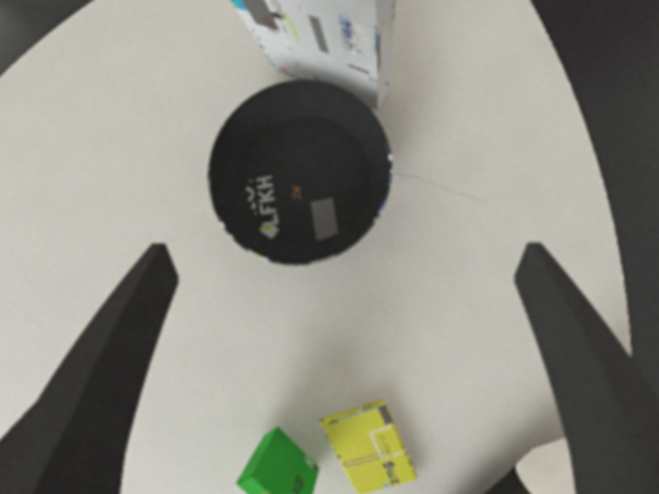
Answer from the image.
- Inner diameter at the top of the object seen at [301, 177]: 8.4 cm
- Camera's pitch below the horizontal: 82°
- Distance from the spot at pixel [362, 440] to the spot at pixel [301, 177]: 14.9 cm
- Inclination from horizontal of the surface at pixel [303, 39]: 90°
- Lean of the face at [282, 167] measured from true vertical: 90°
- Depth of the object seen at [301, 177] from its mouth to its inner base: 2.5 cm
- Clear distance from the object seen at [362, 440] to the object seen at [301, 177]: 8.8 cm
